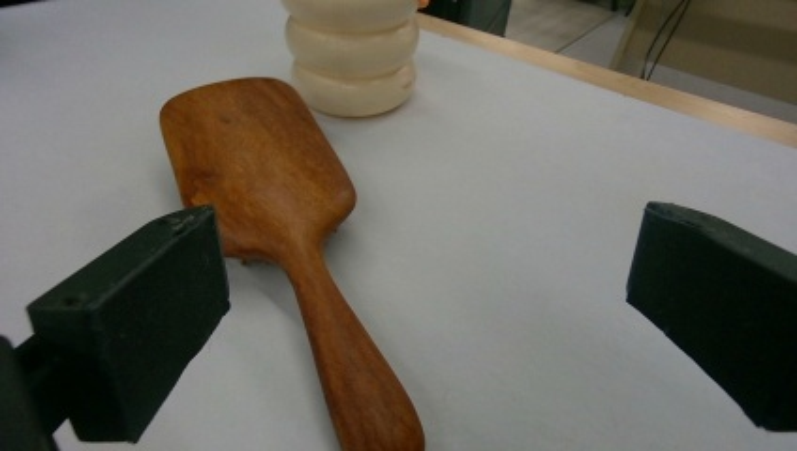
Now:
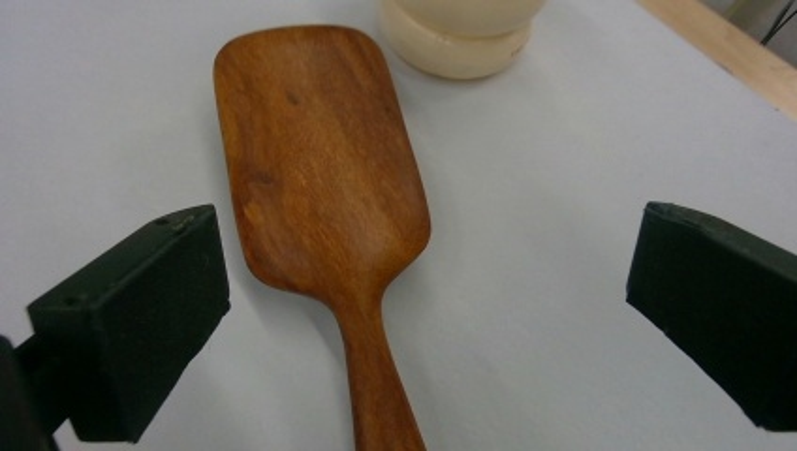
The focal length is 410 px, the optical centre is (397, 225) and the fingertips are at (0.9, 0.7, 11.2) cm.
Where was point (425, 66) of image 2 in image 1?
[339, 111]
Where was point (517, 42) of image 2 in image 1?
[406, 76]
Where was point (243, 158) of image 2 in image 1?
[188, 166]
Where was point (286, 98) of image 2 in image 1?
[220, 120]
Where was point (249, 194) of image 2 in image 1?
[195, 188]
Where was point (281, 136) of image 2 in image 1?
[218, 144]
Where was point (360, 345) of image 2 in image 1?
[305, 280]
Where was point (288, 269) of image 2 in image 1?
[234, 233]
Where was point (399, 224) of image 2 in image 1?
[326, 188]
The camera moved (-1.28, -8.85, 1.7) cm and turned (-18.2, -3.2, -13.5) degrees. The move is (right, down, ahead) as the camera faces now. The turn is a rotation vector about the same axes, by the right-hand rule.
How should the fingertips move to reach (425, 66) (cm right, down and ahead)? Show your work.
In image 1: (339, 111)
Lens distortion: small
Corrected for the turn = (339, 111) rotated by (18.2, 3.2, 13.5) degrees = (404, -57)
Disparity in y = -57 - 66 = -123 px
Pixels from centre = -57 - 225 = -282 px
Depth = (focal length × move down - pixels from centre × move ahead) / disparity = (410 × (-8.85) - (-282) × 1.7) / (-123) = (-3628.5 - (-479.4)) / (-123) = -3149.1 / (-123) = 25.6 cm
Right of the camera = (x - centre x) × depth / focal length = (425 - 397) × 25.6 / 410 = 1.7 cm
Down from the camera = (y - centre y) × depth / focal length = (66 - 225) × 25.6 / 410 = -9.9 cm
From the fingertips = (right, down, depth) - fingertips = (1.7, -9.9, 25.6) - (0.9, 0.7, 11.2) = (0.8, -10.6, 14.4) cm
Between the fingers? no
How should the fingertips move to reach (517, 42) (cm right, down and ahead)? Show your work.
In image 1: (406, 76)
Lens distortion: small
Corrected for the turn = (406, 76) rotated by (18.2, 3.2, 13.5) degrees = (492, -86)
Disparity in y = -86 - 42 = -128 px
Pixels from centre = -86 - 225 = -311 px
Depth = (focal length × move down - pixels from centre × move ahead) / disparity = (410 × (-8.85) - (-311) × 1.7) / (-128) = (-3628.5 - (-528.7)) / (-128) = -3099.8 / (-128) = 24.2 cm
Right of the camera = (x - centre x) × depth / focal length = (517 - 397) × 24.2 / 410 = 7.1 cm
Down from the camera = (y - centre y) × depth / focal length = (42 - 225) × 24.2 / 410 = -10.8 cm
From the fingertips = (right, down, depth) - fingertips = (7.1, -10.8, 24.2) - (0.9, 0.7, 11.2) = (6.2, -11.5, 13.0) cm
Between the fingers? no
